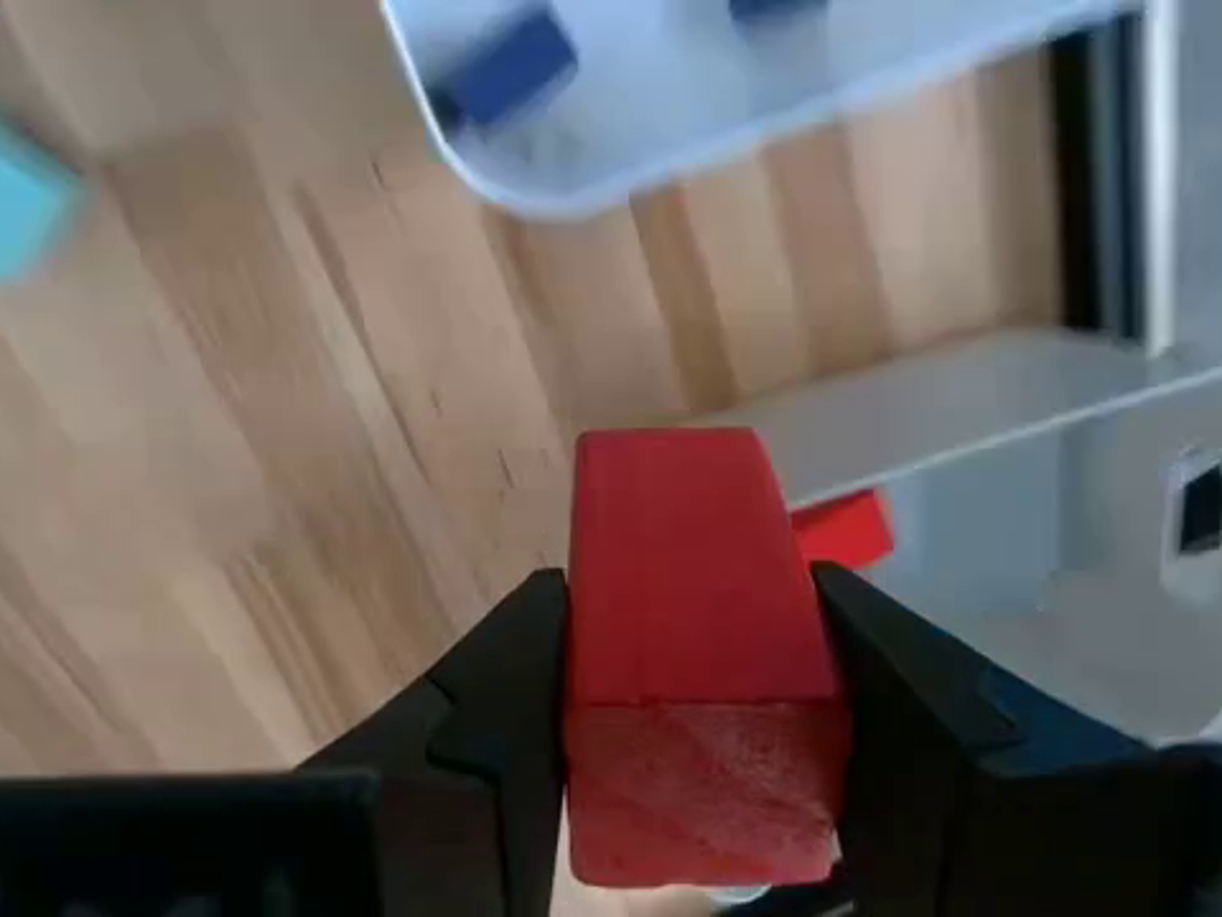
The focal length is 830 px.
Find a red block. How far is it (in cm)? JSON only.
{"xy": [703, 686], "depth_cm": 8.0}
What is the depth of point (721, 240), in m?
0.260
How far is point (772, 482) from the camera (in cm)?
11.2
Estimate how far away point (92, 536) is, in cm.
25.2
